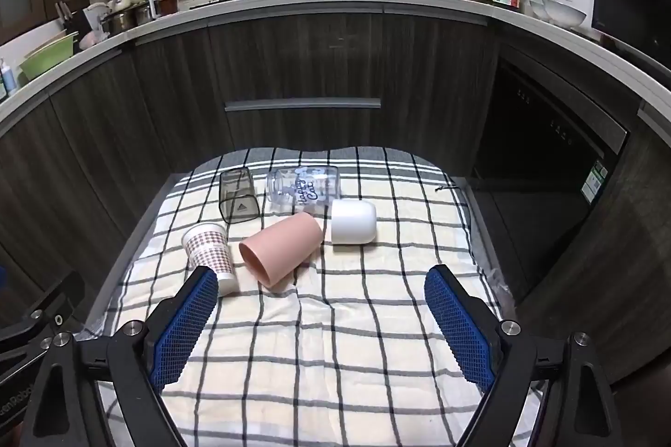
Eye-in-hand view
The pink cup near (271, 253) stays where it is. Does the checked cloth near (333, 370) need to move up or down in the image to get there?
up
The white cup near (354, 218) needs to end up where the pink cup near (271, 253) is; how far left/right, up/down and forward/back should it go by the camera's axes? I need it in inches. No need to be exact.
left 4 inches, down 2 inches, back 2 inches
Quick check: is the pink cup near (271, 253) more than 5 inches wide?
no
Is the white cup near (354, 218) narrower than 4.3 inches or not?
yes
